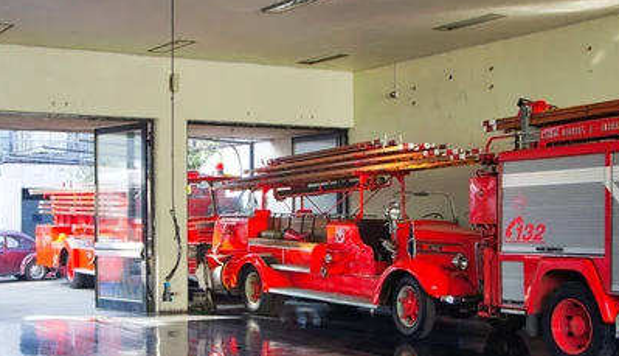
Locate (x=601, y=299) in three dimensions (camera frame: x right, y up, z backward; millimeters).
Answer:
(2839, -1183, -9394)

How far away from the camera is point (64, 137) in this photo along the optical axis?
107ft

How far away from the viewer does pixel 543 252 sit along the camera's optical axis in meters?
10.1

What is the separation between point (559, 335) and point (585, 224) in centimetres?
120

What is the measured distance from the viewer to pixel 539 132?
1040cm

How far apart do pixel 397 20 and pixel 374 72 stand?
12.5 feet

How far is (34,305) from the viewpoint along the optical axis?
1648cm

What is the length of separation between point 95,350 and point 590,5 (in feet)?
25.0

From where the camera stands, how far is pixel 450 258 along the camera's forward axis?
12.1 metres

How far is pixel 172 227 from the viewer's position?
1555cm

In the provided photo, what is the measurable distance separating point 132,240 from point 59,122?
261 centimetres

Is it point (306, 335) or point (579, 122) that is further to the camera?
point (306, 335)

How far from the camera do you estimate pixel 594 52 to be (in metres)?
13.3

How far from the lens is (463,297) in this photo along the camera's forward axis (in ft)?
37.8

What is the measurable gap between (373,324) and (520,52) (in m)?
4.63

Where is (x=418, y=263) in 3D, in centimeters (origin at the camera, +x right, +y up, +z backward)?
(134, -106, -1183)

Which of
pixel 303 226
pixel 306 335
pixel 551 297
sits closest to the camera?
pixel 551 297

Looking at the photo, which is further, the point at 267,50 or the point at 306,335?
the point at 267,50

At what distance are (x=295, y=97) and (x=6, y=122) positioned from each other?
17.1ft

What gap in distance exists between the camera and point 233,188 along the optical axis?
657 inches

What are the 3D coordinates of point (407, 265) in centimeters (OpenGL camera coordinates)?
(122, -109, -1189)

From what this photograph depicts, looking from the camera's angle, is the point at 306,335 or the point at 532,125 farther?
the point at 306,335

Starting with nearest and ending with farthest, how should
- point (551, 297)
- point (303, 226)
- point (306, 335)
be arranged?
1. point (551, 297)
2. point (306, 335)
3. point (303, 226)
